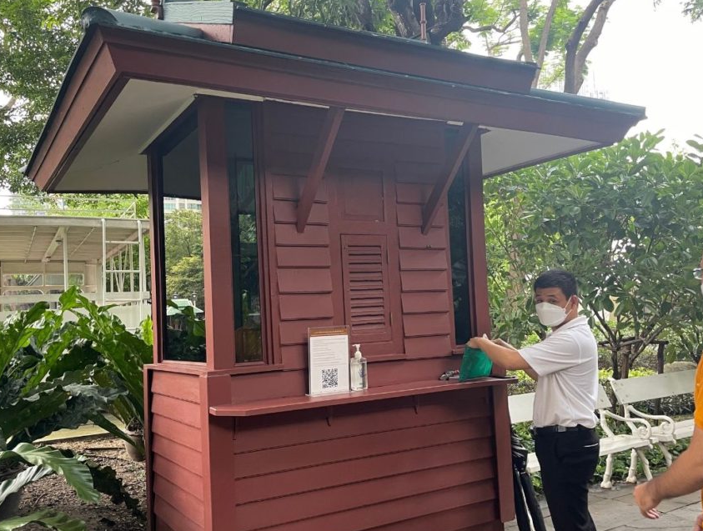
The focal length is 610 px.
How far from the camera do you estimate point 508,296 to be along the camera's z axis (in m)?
7.43

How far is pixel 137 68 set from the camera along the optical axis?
8.12ft

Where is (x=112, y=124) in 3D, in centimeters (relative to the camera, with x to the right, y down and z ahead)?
(-131, -77, 333)

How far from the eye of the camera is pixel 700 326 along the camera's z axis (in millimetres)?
6894

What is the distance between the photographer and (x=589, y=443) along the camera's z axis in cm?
325

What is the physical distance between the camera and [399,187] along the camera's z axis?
372 centimetres

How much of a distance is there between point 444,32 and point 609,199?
3.82 m

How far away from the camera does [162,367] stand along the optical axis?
3.65m

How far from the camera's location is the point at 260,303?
3.17 metres

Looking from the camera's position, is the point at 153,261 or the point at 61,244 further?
the point at 61,244

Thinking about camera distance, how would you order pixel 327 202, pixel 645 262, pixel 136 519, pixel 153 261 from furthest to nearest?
pixel 645 262 → pixel 136 519 → pixel 153 261 → pixel 327 202

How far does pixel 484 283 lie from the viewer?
3996 mm

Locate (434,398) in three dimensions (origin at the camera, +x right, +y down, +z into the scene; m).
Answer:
(0.48, 0.78, 3.61)

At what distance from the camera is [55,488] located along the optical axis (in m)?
5.95

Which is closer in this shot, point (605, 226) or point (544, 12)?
point (605, 226)

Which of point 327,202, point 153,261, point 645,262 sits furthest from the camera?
point 645,262

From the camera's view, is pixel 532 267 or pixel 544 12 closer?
pixel 532 267

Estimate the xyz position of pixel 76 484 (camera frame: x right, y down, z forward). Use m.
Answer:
(-1.28, 1.02, 2.79)

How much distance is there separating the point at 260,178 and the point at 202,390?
1.12 meters

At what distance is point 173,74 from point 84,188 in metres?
2.30

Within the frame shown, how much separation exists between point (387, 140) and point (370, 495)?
79.7 inches

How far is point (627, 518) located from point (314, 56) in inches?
169

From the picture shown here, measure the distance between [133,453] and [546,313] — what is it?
4441mm
